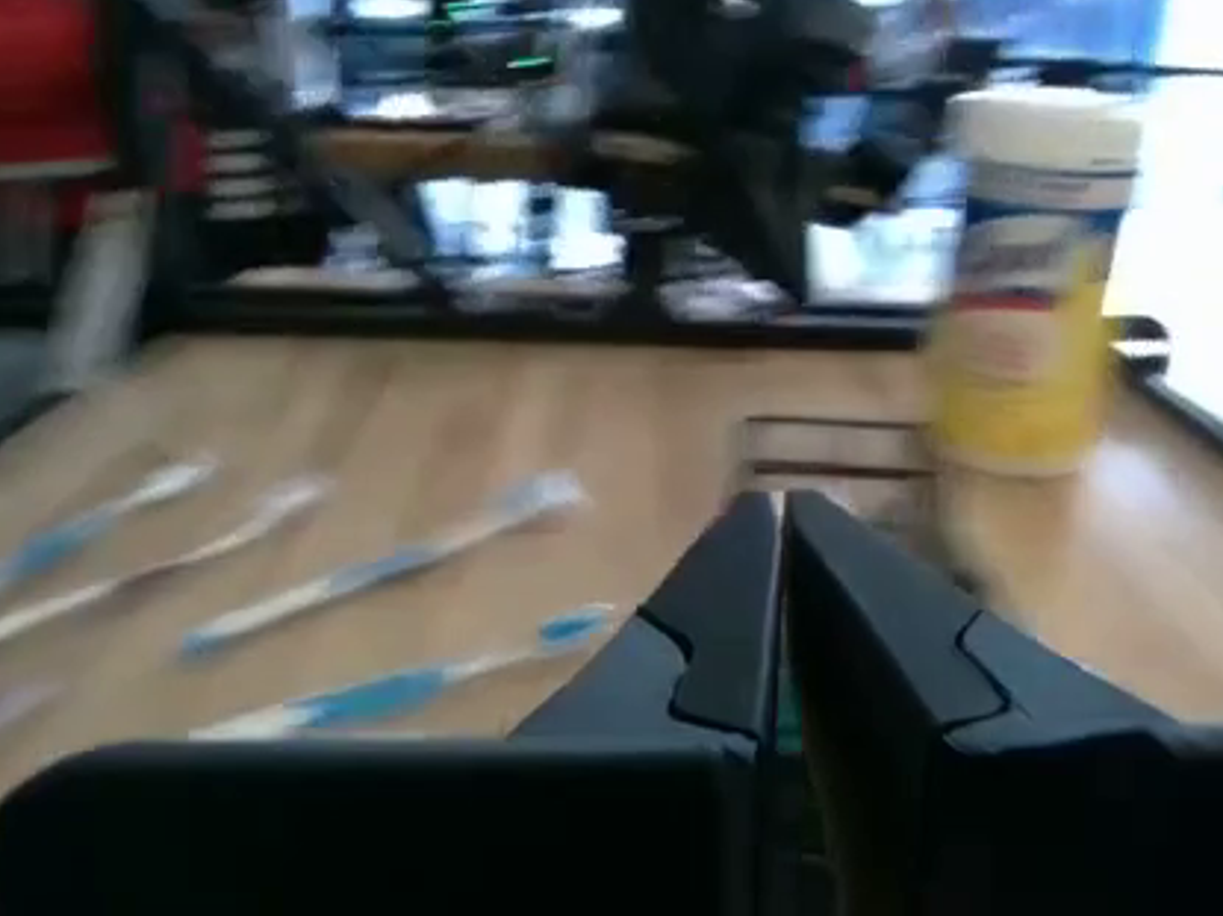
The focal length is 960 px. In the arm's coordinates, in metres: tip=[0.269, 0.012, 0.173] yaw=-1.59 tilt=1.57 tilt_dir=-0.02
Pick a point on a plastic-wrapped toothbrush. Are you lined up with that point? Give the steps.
Plastic-wrapped toothbrush: pixel (546, 493)
Spot straight below the gripper: below the image
Error right in the image ≈ -0.090 m
Error up in the image ≈ 0.354 m
Image right, in the arm's axes = (cos(yaw), sin(yaw)) = (cos(-1.59), sin(-1.59)) = (-0.019, -1.000)
Image up, in the arm's axes = (-sin(yaw), cos(yaw)) = (1.000, -0.019)
Move = error right × image right + error up × image up = -0.090 × (-0.019, -1.000) + 0.354 × (1.000, -0.019) = (0.356, 0.083) m
Goal = tip + move = (0.269, 0.012) + (0.356, 0.083) = (0.625, 0.095) m
Length of the move = √(0.356² + 0.083²) = 0.366 m
Lined up (within 0.02 m)? 0.366 ≥ 0.02, so no
